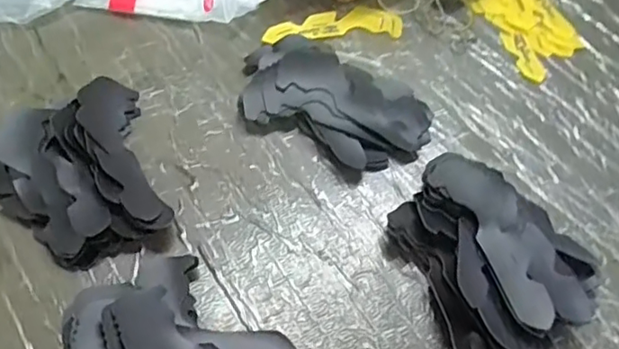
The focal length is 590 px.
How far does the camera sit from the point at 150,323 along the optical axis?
1.238 ft

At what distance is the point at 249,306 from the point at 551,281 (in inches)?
8.60

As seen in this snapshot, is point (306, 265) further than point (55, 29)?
No

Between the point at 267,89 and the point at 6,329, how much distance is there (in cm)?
27.8

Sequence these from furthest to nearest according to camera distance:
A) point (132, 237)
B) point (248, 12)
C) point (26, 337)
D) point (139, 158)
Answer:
point (248, 12) > point (139, 158) > point (132, 237) > point (26, 337)

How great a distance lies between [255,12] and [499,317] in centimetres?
38.8

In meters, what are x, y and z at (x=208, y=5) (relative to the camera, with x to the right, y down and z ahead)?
(-0.102, -0.170, 0.591)

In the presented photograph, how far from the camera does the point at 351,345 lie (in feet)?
1.360

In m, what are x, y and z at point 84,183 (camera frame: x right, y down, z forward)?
(-0.175, 0.007, 0.456)

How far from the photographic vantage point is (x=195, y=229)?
1.519 ft

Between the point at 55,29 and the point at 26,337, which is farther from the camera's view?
the point at 55,29

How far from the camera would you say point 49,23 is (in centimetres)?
58.2

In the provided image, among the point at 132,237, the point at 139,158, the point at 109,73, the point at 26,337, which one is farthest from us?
the point at 109,73

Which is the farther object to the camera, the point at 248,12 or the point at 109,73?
the point at 248,12

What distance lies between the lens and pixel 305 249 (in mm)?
458

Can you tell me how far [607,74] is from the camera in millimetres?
583

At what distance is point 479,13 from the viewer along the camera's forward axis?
2.076 ft

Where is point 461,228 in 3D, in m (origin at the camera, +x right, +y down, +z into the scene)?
(0.116, 0.041, 0.451)

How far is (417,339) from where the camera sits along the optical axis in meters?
0.421

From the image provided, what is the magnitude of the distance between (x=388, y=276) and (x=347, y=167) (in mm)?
103

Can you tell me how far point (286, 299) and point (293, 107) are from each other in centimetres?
17.8

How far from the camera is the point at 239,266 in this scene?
1.463ft

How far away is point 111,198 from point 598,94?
458 millimetres
